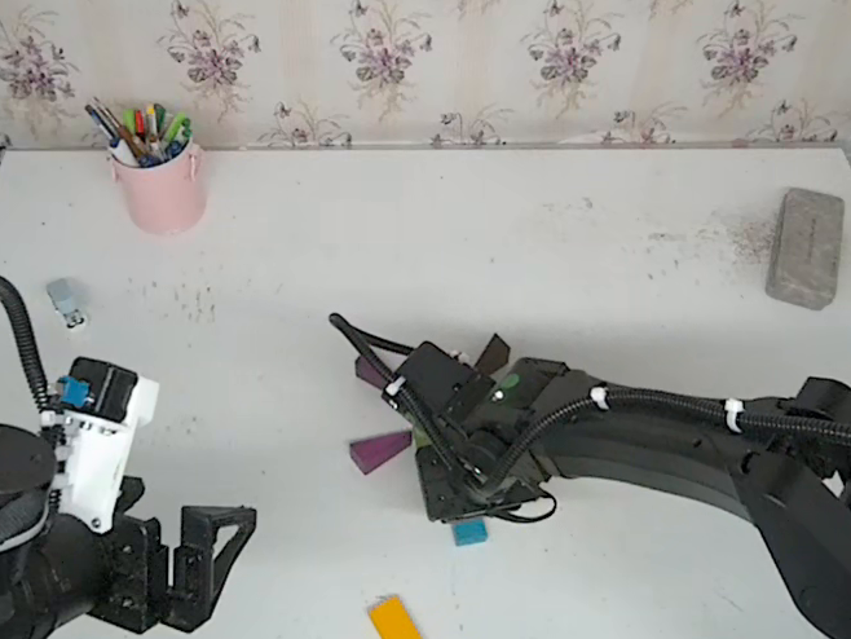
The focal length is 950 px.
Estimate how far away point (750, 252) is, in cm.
112.7
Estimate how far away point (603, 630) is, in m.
0.854
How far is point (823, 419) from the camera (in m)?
0.514
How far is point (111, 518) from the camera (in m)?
0.524
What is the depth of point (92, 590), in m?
0.515
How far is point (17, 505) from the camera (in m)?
0.427
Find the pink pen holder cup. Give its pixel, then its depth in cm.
(162, 210), 112.9 cm
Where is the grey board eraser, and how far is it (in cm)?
(807, 234), 110.4 cm
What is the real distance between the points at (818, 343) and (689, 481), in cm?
57.3
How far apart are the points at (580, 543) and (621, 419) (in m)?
0.354
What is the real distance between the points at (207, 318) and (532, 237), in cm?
39.1
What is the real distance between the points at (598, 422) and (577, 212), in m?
0.582
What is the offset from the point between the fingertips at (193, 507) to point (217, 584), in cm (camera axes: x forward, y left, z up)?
-6.7, -3.0, -2.6
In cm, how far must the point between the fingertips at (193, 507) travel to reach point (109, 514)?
10.8
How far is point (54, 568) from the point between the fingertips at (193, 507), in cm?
13.8
